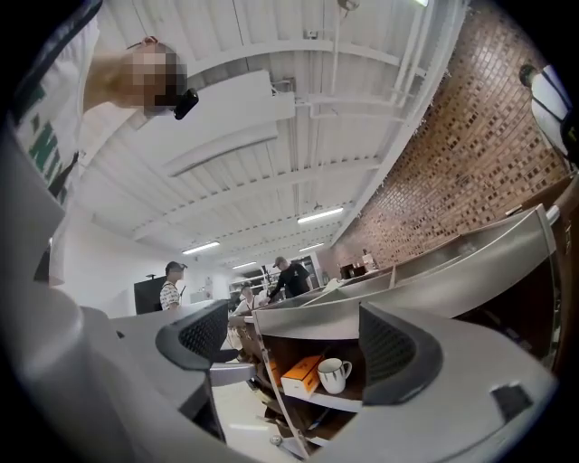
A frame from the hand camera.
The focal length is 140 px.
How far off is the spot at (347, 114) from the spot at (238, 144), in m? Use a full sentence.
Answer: The Euclidean distance from the spot at (238, 144) to the spot at (347, 114) measures 1.27 metres.
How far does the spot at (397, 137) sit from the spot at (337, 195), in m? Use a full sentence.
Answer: The spot at (337, 195) and the spot at (397, 137) are 2.00 metres apart.
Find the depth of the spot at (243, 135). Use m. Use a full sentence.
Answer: Relative to the camera, the spot at (243, 135) sits at a depth of 1.24 metres.
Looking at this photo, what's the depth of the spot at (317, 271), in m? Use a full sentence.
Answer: The spot at (317, 271) appears at a camera distance of 4.73 metres.
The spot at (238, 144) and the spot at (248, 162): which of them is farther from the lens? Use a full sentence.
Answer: Between the spot at (238, 144) and the spot at (248, 162), the more distant from the lens is the spot at (248, 162).
